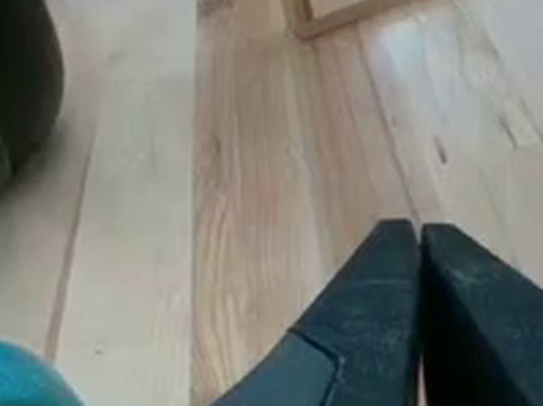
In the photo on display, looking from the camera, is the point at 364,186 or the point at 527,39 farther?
the point at 527,39

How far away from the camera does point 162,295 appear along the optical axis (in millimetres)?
311

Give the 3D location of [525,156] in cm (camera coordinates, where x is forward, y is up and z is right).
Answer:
(32.3, 1.7, 9.5)

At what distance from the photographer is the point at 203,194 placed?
0.350 meters

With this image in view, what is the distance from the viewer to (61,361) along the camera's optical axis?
0.298 metres

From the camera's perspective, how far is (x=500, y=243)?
0.292 meters

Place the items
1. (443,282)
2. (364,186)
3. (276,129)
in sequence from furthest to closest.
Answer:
1. (276,129)
2. (364,186)
3. (443,282)

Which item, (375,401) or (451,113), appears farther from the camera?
(451,113)

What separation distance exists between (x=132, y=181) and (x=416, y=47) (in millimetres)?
141

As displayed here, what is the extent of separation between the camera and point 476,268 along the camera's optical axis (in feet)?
0.296

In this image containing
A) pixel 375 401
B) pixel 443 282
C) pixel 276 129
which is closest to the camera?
pixel 375 401

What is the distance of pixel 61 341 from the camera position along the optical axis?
12.00 inches

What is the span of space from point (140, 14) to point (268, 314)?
0.248 metres

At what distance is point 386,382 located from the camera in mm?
68

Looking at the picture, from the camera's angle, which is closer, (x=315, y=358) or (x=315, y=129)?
(x=315, y=358)

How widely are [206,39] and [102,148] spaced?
90mm

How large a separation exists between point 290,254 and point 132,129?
0.396 ft

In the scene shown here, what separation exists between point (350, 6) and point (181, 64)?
8.7 cm

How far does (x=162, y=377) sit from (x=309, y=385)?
8.75 inches

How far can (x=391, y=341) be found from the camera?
0.243 feet

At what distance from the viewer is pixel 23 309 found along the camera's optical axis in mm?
321

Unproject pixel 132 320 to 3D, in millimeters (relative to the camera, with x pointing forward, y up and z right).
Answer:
(305, -38, -46)

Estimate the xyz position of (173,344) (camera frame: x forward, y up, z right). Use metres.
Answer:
(0.292, -0.045, -0.031)
